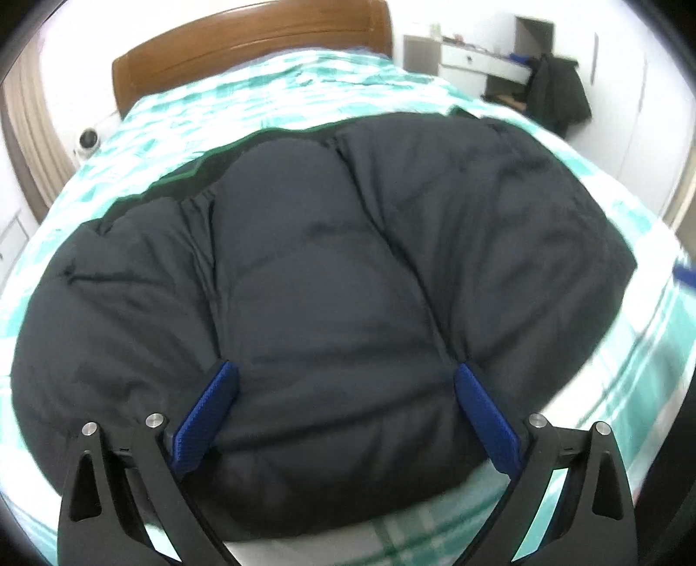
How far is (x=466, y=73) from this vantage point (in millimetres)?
1247

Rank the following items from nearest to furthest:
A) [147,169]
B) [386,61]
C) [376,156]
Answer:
[376,156] < [147,169] < [386,61]

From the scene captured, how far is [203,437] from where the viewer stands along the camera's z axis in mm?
75

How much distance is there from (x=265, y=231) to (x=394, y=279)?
83mm

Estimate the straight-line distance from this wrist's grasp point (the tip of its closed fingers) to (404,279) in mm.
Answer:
58

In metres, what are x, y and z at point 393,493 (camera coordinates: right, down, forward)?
(0.020, 0.086, 0.089)

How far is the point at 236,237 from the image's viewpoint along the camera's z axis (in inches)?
6.43

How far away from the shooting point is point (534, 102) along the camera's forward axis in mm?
1189

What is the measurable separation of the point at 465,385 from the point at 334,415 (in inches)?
2.26

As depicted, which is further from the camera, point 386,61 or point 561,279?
point 386,61

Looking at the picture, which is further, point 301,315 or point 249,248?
point 249,248

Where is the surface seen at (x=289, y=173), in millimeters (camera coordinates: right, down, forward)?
(-39, -81, 172)

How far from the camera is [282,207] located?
6.32 inches

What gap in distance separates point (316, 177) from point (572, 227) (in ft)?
0.594

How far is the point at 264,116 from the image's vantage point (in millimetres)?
579

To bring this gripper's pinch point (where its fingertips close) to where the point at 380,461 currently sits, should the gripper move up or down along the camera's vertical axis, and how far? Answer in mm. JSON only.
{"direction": "down", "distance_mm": 37}

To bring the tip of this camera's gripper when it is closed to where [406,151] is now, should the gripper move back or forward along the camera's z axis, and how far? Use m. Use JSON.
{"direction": "forward", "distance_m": 0.047}

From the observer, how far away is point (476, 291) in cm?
13.2

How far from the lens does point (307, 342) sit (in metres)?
0.118

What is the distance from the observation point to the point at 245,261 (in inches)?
6.04

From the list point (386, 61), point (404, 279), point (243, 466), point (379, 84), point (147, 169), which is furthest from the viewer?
point (386, 61)

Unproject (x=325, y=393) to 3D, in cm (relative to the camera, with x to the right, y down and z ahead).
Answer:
(-0.9, 4.4, 10.7)

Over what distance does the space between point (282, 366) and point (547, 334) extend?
0.436 ft

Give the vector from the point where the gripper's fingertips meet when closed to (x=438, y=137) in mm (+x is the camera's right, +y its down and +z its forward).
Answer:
(72, -153, 45)

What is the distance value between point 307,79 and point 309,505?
143.6cm

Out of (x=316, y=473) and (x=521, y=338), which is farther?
(x=521, y=338)

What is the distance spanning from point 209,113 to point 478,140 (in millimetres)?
993
